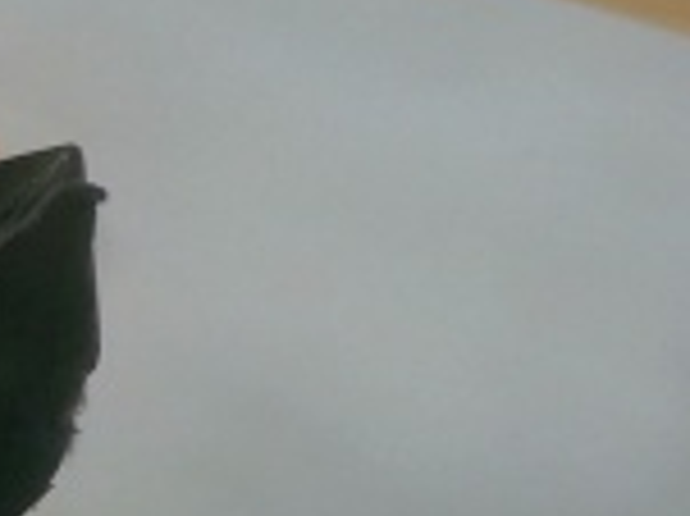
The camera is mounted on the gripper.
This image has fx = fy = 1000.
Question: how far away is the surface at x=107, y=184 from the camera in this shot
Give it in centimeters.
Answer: 35.5cm

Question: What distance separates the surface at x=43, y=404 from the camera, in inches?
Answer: 3.3in

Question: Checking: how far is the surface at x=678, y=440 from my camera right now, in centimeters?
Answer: 26.1cm

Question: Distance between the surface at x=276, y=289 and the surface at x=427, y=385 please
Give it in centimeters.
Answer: 5.9cm

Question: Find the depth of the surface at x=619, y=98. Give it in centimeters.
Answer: 35.8cm

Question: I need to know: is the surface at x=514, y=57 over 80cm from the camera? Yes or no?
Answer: no

